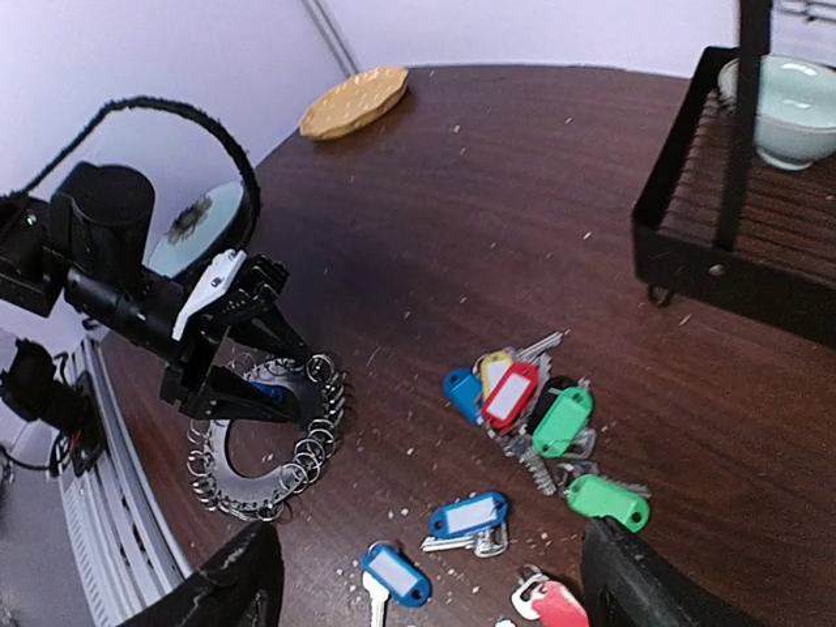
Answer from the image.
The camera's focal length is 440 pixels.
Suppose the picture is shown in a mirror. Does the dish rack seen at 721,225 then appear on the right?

no

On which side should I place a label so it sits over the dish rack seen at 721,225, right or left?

right

